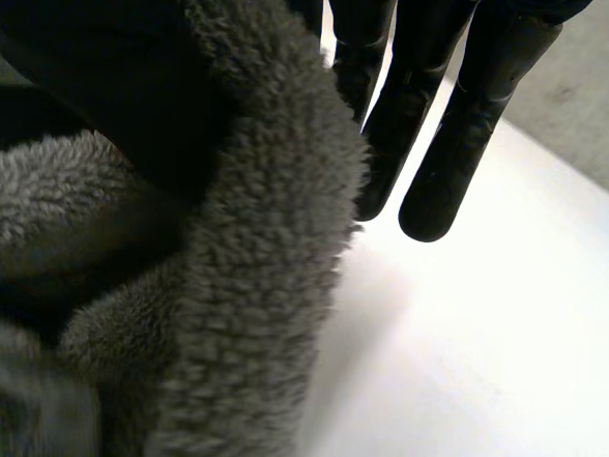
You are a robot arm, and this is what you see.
Which sits closer to the camera, the spot at pixel (510,126) or the spot at pixel (546,313), in this frame? spot at pixel (546,313)
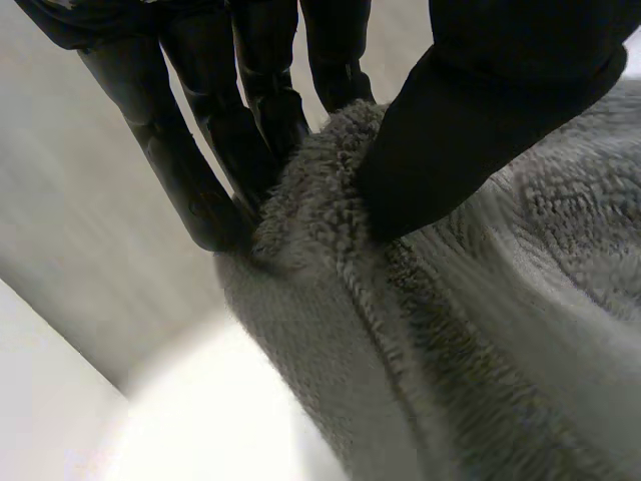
Which sits closer to the camera, the spot at pixel (22,107) or the spot at pixel (101,315), in this frame? spot at pixel (22,107)
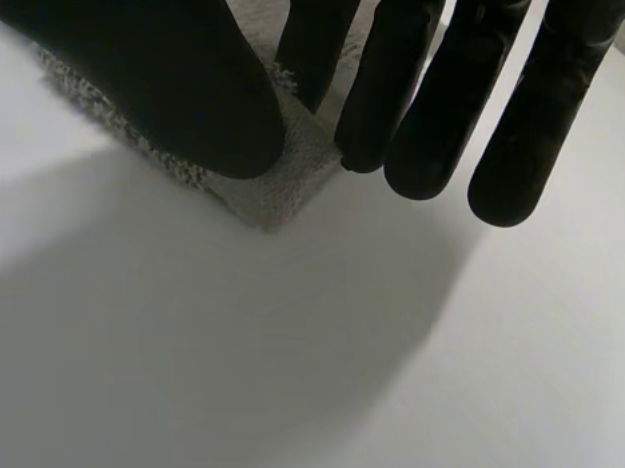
Which sits closer to the camera, the spot at pixel (617,338) or the spot at pixel (581,144), in this frame? spot at pixel (617,338)
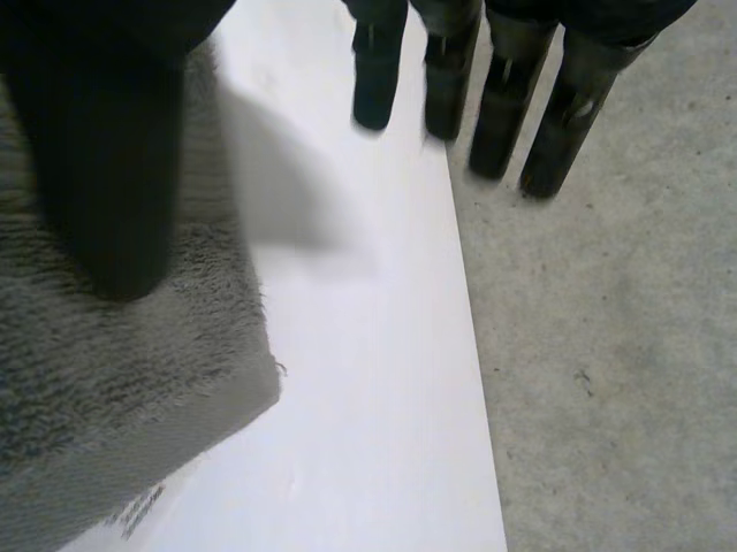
Which sits closer to the camera, the spot at pixel (669,351) or the spot at pixel (324,535), in this frame? spot at pixel (324,535)
